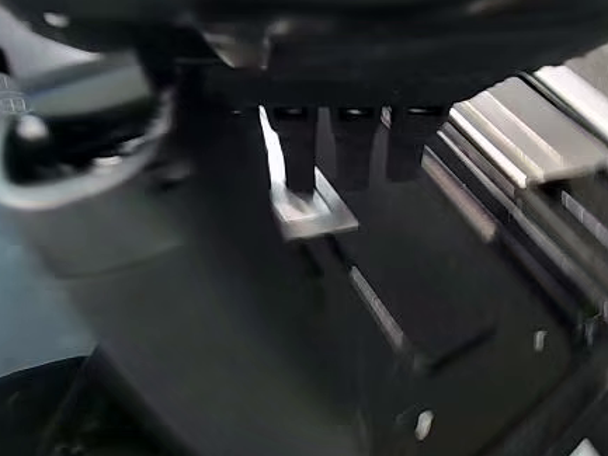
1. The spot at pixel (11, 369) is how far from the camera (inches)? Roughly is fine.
5 inches.
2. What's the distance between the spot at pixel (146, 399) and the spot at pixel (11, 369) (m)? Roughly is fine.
0.08 meters.
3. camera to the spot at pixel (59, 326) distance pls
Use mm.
128 millimeters.
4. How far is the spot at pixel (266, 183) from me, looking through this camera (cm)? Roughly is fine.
6 centimeters.
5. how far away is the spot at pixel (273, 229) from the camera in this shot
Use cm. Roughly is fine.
6 centimeters.
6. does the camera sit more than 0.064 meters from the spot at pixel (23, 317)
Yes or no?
Yes.
